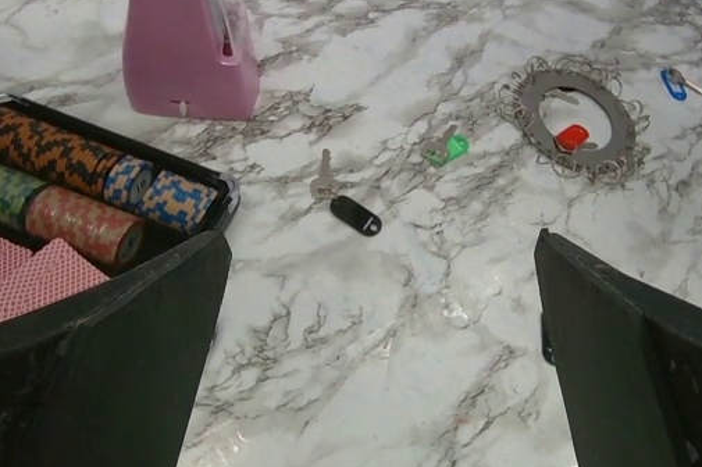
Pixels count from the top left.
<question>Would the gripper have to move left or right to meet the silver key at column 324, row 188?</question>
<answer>left</answer>
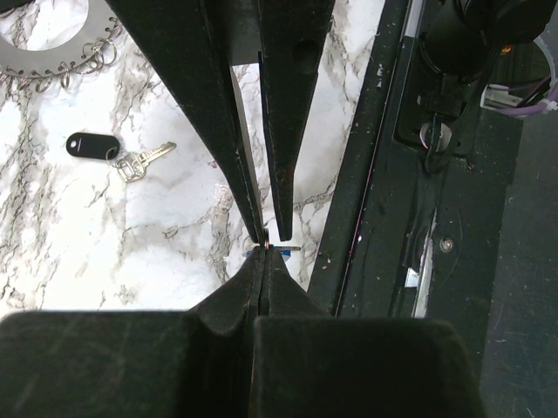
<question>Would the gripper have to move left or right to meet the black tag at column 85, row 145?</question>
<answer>left</answer>
